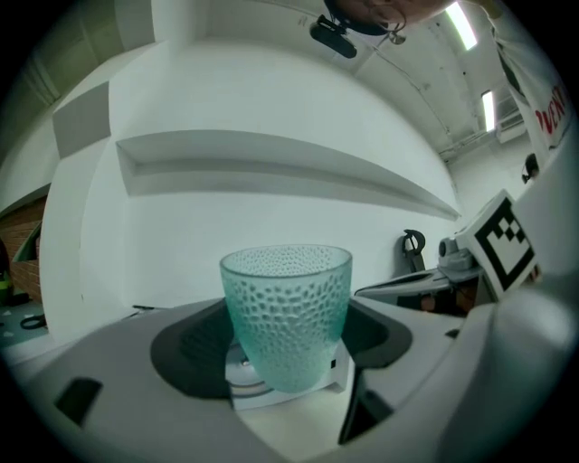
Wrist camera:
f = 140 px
> How far is the spot at pixel 412,253 from where the picture was taken?
A. 0.398 meters
B. 0.237 meters
C. 0.670 meters
C
> Where along the depth axis is the spot at pixel 185,279, counting from the camera?
A. 1.179 meters
B. 0.390 meters
C. 0.224 meters
D. 0.678 meters
B
> What's the depth of the spot at pixel 174,239 in this frame?
A. 0.397 meters
B. 0.211 meters
C. 0.746 meters
D. 0.112 meters
A
> How far off is the spot at pixel 218,132 from whoever took this picture?
A. 0.765 meters
B. 0.359 meters
C. 0.168 meters
D. 0.079 meters
B
> distance camera the spot at pixel 251,141
A. 0.426 meters
B. 0.922 meters
A
> Given the spot at pixel 296,106 and the spot at pixel 264,121, return the one farther from the camera.
A. the spot at pixel 296,106
B. the spot at pixel 264,121
A
